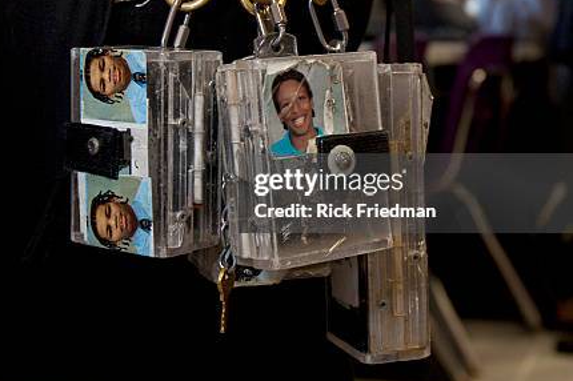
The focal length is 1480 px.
Can the hand, opened 10 centimeters, get around the photo of a child near (119, 213)? Yep
Determine the physical width of the photo of smiling woman near (304, 108). Give it in cm. Looks like 5.8 centimeters.
Work out how far the photo of a child near (119, 213) is from the camera's viewpoint. Give it in cm. I'd estimate 104.9 centimeters.
